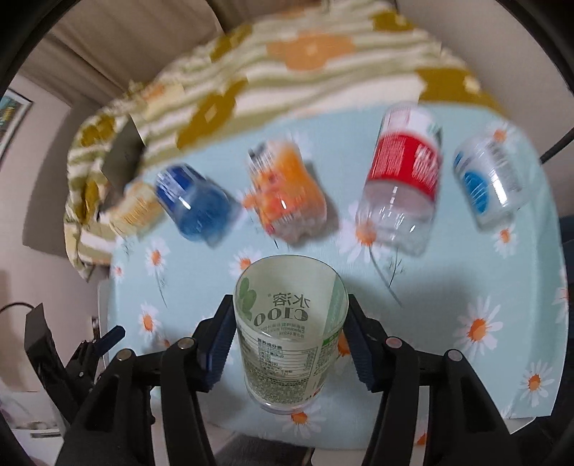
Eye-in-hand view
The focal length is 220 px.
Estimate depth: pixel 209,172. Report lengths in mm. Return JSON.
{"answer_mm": 284}
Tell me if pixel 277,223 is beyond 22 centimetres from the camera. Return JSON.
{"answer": false}
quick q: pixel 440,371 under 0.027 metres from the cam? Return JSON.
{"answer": false}
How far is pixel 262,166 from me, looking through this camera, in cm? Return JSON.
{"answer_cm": 18.6}
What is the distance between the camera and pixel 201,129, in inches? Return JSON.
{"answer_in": 23.0}
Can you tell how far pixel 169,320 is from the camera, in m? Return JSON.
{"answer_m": 0.259}
